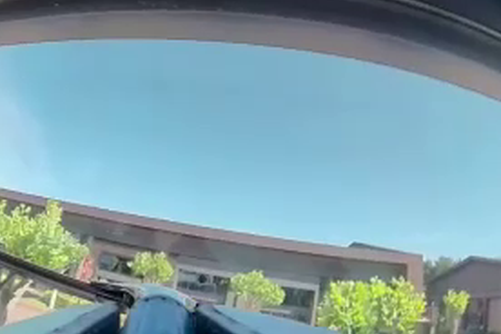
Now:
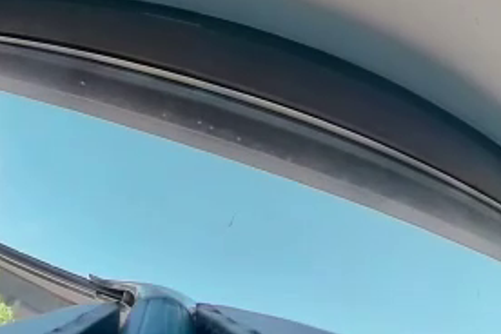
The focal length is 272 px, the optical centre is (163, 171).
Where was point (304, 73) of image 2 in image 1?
out of view
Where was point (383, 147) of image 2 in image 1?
out of view
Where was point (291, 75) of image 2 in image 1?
out of view
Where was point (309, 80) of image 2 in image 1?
out of view
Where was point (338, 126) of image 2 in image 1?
out of view
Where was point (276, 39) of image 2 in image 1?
out of view
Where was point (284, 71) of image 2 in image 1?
out of view
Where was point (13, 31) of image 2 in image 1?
out of view
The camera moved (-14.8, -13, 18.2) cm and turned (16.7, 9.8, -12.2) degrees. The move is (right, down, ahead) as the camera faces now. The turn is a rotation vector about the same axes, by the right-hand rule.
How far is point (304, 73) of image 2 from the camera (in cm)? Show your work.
Match in image 1: out of view, so can't triangulate
Depth by eye ~ 34.3 cm
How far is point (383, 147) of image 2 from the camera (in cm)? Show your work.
Match in image 1: out of view, so can't triangulate
Depth by eye ~ 34.2 cm
